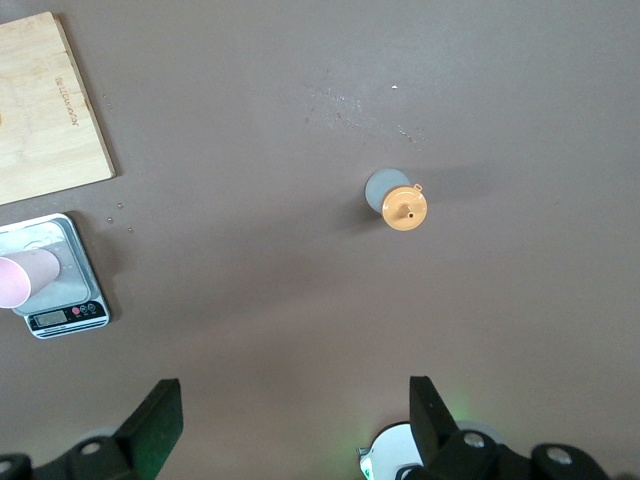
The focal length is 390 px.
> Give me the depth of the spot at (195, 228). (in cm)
Looks like 63.9 centimeters.
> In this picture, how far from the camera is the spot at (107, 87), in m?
Approximately 0.585 meters.
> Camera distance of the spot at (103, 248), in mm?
Depth: 654 millimeters.
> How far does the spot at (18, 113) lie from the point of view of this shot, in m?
Its depth is about 0.583 meters.
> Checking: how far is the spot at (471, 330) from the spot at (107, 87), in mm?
I get 709 millimeters.
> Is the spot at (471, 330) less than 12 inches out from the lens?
no
